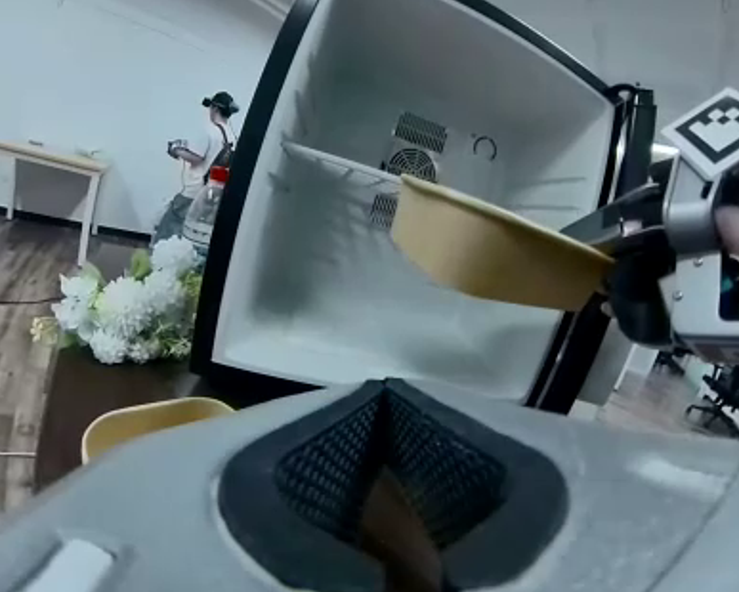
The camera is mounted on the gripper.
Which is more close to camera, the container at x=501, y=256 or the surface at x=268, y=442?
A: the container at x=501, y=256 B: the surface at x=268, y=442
B
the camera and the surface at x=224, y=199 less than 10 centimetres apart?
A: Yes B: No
B
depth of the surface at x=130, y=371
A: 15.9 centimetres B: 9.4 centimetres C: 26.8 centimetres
C
